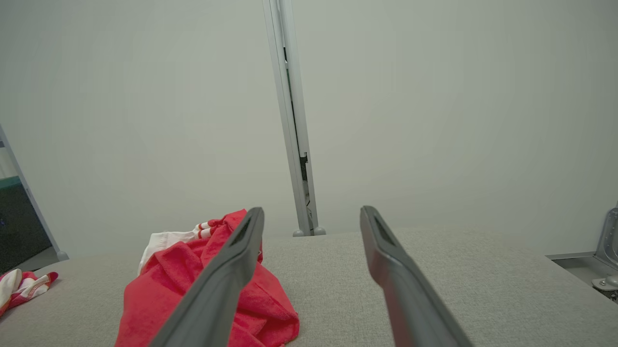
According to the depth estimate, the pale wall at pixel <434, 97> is 25.7 inches from the camera.
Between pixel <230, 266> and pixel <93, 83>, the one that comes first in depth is pixel <230, 266>.
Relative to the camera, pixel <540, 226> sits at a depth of 28.5 inches.
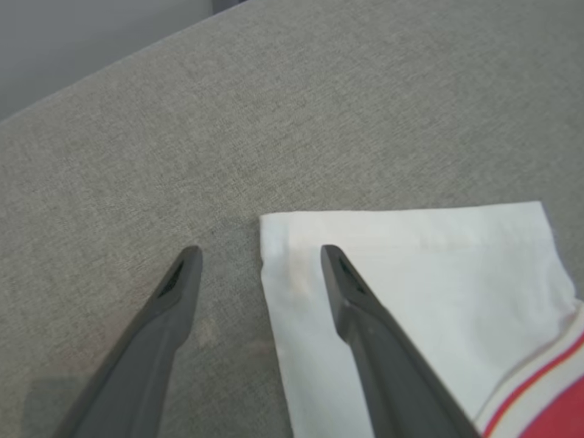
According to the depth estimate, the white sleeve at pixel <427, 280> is 5.7 inches from the camera.
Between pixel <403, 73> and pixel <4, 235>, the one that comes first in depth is pixel <4, 235>.
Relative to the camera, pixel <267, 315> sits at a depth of 5.2 inches.
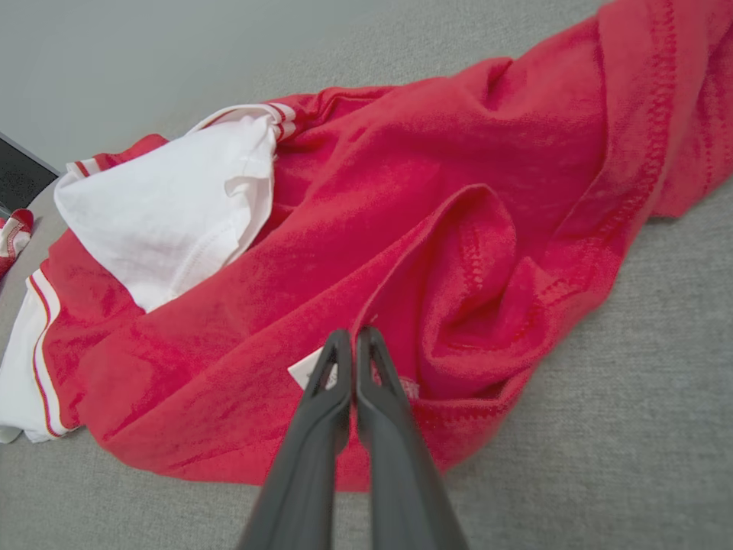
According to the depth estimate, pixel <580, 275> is 4.7 inches from the camera.
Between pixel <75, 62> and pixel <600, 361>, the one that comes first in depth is pixel <600, 361>.
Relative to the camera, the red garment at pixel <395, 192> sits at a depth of 5.0 inches.
